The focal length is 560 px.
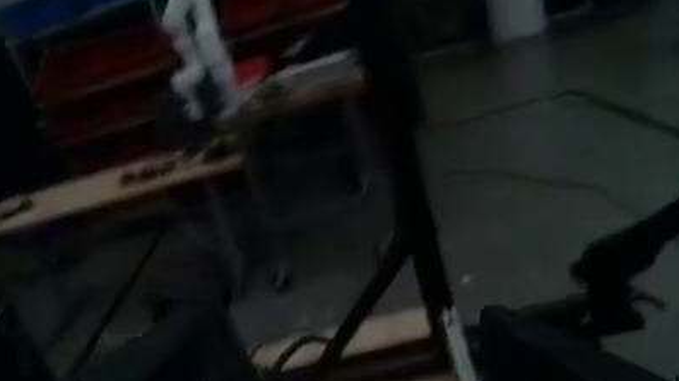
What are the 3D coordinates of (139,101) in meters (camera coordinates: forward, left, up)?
(4.030, 1.475, 0.651)

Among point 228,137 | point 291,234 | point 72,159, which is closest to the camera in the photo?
point 228,137

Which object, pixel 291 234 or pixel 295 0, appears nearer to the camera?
pixel 291 234

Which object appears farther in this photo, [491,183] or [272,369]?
[491,183]

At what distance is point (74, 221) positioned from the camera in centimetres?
285.5

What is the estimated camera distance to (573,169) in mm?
3555

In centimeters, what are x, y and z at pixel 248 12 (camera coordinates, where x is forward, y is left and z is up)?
(378.8, 61.7, 118.7)

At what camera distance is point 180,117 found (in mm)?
3168

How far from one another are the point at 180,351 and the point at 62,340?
11.853 feet

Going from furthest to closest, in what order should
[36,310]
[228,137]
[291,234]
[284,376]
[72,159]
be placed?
[72,159] > [36,310] > [291,234] > [228,137] > [284,376]

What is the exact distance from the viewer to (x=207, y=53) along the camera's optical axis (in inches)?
102.18

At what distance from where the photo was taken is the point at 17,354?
233.5cm

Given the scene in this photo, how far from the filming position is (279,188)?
320.1 cm

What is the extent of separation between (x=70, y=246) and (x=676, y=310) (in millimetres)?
4099

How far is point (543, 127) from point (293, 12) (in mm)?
2069

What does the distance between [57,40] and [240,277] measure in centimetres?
225.2

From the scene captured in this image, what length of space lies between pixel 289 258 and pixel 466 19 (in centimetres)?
362.1

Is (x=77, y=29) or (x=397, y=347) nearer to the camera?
(x=397, y=347)

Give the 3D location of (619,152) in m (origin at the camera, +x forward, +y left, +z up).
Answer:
(3.594, -1.729, 0.224)

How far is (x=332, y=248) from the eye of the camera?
10.983ft

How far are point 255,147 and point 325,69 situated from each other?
537 millimetres

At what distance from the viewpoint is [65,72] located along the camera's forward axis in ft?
13.028

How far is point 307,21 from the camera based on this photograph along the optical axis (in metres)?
3.767
